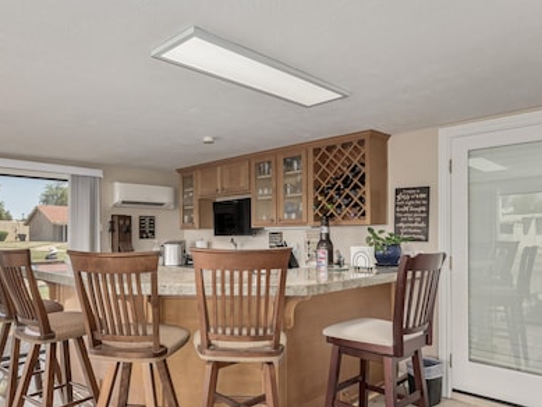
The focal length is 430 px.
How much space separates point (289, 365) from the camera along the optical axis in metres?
2.65

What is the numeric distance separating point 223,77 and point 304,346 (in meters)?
1.72

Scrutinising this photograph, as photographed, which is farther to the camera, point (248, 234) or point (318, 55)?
point (248, 234)

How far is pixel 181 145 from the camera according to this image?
4206 millimetres

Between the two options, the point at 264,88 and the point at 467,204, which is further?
the point at 467,204

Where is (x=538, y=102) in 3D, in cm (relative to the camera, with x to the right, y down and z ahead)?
(178, -67, 324)

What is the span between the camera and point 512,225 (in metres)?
3.49

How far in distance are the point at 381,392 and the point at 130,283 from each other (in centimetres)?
167

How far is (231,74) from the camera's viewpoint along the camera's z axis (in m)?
2.35

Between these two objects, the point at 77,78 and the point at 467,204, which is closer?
the point at 77,78

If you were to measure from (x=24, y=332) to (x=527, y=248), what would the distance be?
3.46m

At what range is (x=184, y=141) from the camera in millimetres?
4030

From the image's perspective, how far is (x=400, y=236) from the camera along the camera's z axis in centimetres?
388

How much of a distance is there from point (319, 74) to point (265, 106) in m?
0.65

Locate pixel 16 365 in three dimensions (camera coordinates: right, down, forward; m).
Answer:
(-1.62, 1.03, 2.51)

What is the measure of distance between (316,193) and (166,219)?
7.81 ft

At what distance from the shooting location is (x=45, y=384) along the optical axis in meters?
2.06

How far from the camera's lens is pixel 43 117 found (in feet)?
10.0

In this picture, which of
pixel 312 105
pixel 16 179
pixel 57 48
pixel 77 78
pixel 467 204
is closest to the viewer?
pixel 57 48

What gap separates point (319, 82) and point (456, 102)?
112 centimetres

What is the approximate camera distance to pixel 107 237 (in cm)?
502

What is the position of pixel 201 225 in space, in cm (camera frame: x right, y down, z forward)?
(-91, 28, 547)

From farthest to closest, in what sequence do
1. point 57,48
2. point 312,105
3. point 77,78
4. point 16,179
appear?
point 16,179 > point 312,105 > point 77,78 > point 57,48
